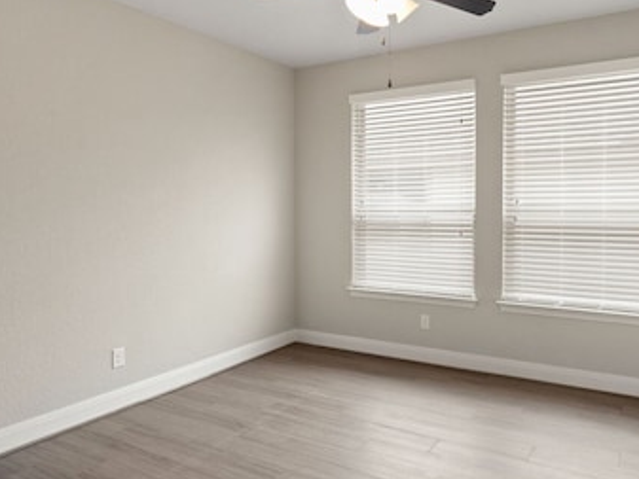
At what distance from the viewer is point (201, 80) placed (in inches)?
159

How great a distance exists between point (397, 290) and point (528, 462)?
6.58 feet

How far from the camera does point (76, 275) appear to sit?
336cm

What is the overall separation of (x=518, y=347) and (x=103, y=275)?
3.01 metres

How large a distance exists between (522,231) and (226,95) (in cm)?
266

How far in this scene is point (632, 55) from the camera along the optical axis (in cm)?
311

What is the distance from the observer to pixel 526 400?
132 inches

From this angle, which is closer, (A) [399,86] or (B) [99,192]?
(B) [99,192]

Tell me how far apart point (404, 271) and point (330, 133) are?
1483mm

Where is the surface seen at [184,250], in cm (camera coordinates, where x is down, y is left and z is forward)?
(7, 99, 400)

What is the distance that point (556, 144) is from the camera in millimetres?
3474

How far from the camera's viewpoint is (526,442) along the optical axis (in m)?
2.79

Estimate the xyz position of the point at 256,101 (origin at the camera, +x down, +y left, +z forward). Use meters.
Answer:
(-1.25, 0.53, 4.51)

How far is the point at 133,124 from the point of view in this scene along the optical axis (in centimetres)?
360

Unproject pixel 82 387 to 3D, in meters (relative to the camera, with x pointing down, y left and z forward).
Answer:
(0.91, 1.45, 3.44)

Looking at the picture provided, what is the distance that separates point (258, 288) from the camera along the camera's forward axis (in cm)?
466

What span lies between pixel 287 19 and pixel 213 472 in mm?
2921

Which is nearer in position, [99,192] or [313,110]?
[99,192]

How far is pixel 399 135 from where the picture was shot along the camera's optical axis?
4.32 metres

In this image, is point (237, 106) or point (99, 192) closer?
point (99, 192)

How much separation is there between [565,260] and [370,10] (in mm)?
2380
